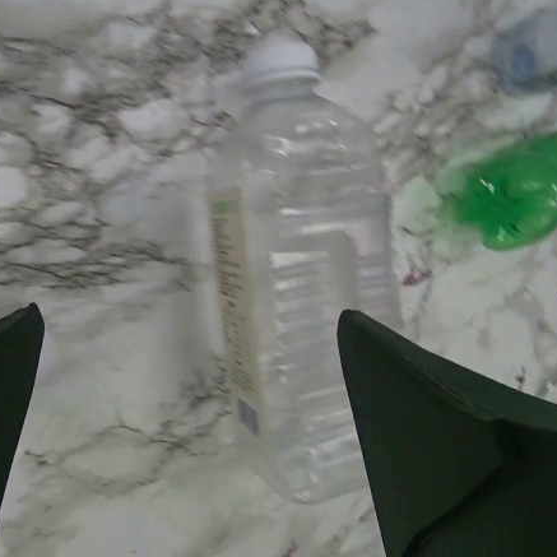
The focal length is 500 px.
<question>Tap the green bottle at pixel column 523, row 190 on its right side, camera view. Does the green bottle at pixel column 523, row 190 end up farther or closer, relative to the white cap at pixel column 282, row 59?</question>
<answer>Closer</answer>
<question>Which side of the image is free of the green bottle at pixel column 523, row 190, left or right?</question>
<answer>Left</answer>
